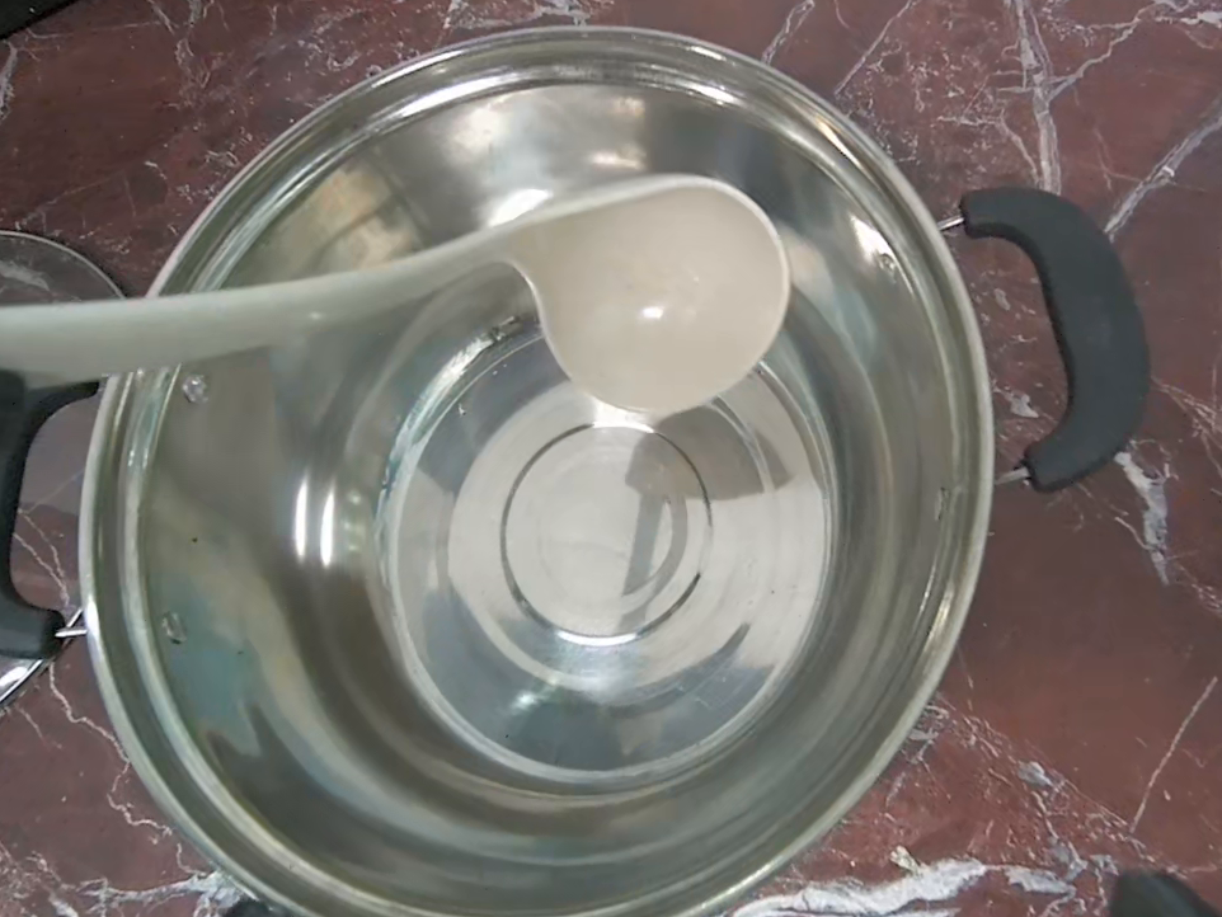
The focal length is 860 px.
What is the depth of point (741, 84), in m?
0.28
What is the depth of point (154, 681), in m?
0.24
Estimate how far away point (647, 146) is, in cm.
30.4
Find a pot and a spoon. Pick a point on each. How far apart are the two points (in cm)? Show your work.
Pot: pixel (517, 652), depth ≈ 33.9 cm
Spoon: pixel (653, 261), depth ≈ 28.2 cm
Offset in the image plane ≈ 14.5 cm
Depth offset = 33.9 - 28.2 = 5.7 cm
Straight-line distance = √(offset in the image plane² + depth offset²) = √(14.5² + 5.7²) = 15.6 cm
